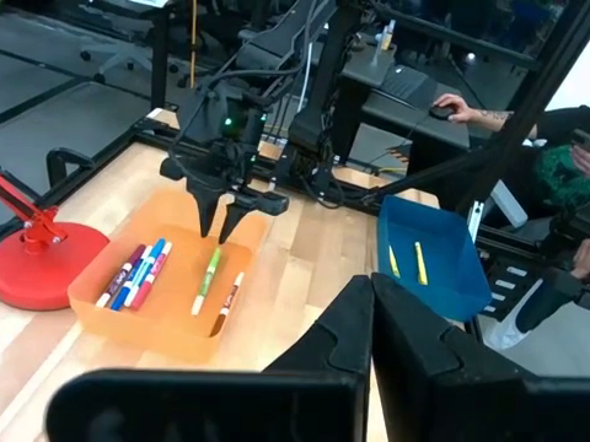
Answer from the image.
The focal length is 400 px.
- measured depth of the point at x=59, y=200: 664 mm
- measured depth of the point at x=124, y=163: 799 mm
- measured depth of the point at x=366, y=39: 1569 mm
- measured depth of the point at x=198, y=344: 480 mm
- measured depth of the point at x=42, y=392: 436 mm
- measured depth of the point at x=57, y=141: 2319 mm
